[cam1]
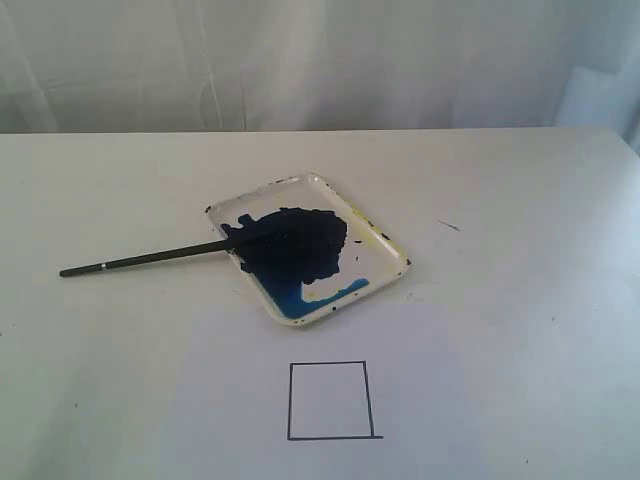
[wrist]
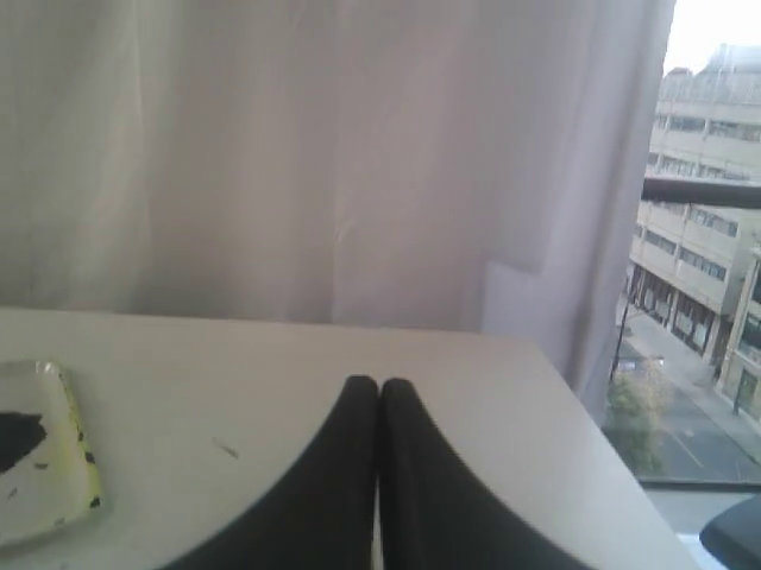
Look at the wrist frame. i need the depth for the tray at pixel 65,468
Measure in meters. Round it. 0.46 m
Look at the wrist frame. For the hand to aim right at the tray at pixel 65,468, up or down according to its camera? Down
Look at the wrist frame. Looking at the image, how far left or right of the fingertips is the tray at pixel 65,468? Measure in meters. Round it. 0.24 m to the left
